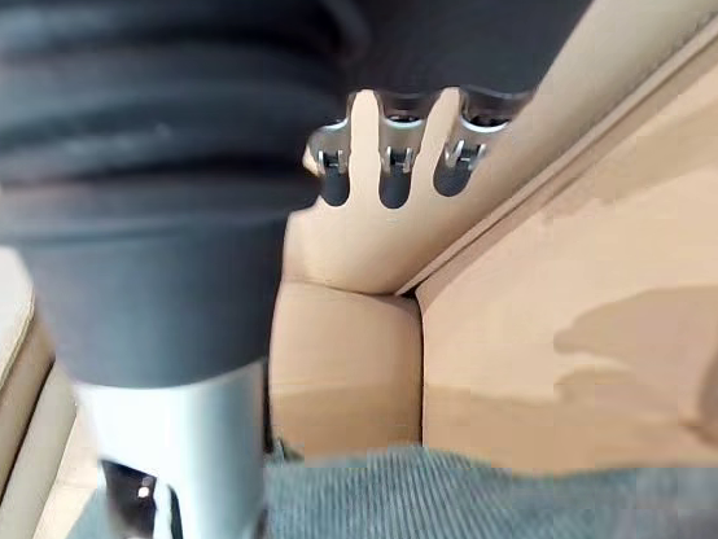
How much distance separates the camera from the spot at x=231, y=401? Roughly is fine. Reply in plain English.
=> Roughly 60 mm from the viewpoint.
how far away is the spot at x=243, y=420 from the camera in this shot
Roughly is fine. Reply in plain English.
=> Maybe 63 mm.
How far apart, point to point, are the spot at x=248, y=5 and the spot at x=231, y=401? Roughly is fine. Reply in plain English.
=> Looks like 53 mm.
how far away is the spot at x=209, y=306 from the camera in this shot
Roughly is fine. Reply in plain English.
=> It's 55 mm away.
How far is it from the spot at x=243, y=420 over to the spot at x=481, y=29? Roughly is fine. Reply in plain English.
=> Estimated: 76 mm.
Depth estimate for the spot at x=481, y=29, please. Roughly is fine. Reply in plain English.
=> Roughly 68 mm.
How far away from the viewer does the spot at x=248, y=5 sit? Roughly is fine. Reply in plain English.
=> Its depth is about 46 mm.
